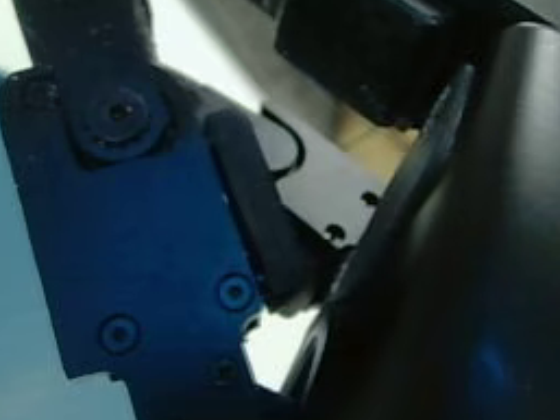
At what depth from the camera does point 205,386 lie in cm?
7.3

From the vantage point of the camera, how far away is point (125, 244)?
7.5 cm

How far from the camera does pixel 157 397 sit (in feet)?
0.240

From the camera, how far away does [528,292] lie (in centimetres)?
5.4

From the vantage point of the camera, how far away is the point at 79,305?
0.243ft

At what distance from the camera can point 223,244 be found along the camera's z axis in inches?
2.95

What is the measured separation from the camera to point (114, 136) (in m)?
0.075

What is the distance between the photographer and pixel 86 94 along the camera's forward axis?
0.076m

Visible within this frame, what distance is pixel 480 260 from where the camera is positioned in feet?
0.182
